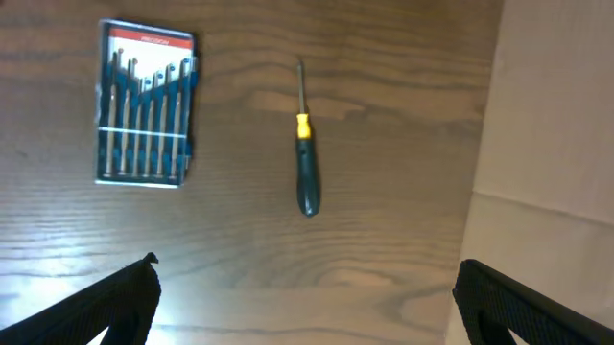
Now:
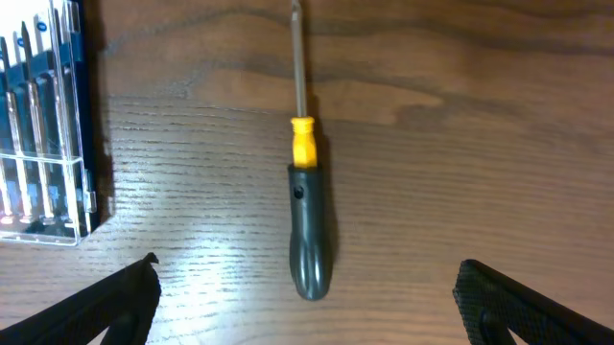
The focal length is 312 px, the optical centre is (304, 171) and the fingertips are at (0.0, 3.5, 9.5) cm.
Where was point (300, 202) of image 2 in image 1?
[303, 156]
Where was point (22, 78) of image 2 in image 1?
[161, 92]
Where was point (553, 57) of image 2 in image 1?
[412, 88]
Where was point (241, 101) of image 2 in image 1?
[269, 107]
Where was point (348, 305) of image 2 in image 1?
[327, 227]
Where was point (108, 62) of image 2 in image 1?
[202, 87]
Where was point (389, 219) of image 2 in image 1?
[346, 171]
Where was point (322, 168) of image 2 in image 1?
[313, 140]
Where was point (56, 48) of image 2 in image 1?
[179, 79]
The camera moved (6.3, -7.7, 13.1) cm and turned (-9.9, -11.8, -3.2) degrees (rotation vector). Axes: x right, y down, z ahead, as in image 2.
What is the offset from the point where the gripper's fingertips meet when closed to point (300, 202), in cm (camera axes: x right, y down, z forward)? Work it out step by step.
Match in image 1: (303, 156)
Lens distortion: small
Corrected for the turn = (303, 156) rotated by (9.9, 11.8, 3.2) degrees = (371, 102)
Shift in y = 102 - 202 = -100 px
Pixels from centre = 102 - 171 = -69 px
Depth = (focal length * move down - pixels from centre * move ahead) / shift = (312 * (-7.7) - (-69) * 13.1) / (-100) = (-2402.4 - (-903.9)) / (-100) = -1498.5 / (-100) = 15.0 cm
Right of the camera = (x - centre x) * depth / focal length = (300 - 304) * 15.0 / 312 = -0.2 cm
Down from the camera = (y - centre y) * depth / focal length = (202 - 171) * 15.0 / 312 = 1.5 cm
From the fingertips = (right, down, depth) - fingertips = (-0.2, 1.5, 15.0) - (0.0, 3.5, 9.5) = (-0.2, -2.0, 5.5) cm
Between the fingers? no
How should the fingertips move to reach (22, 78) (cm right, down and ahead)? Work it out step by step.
Match in image 1: (161, 92)
Lens distortion: small
Corrected for the turn = (161, 92) rotated by (9.9, 11.8, 3.2) degrees = (233, 33)
Shift in x = 233 - 22 = 211 px
Pixels from centre = 233 - 304 = -71 px
Depth = (focal length * move right - pixels from centre * move ahead) / shift = (312 * 6.3 - (-71) * 13.1) / 211 = (1965.6 - (-930.1)) / 211 = 2895.7 / 211 = 13.7 cm
Right of the camera = (x - centre x) * depth / focal length = (22 - 304) * 13.7 / 312 = -12.4 cm
Down from the camera = (y - centre y) * depth / focal length = (78 - 171) * 13.7 / 312 = -4.1 cm
From the fingertips = (right, down, depth) - fingertips = (-12.4, -4.1, 13.7) - (0.0, 3.5, 9.5) = (-12.4, -7.6, 4.2) cm
Between the fingers? no
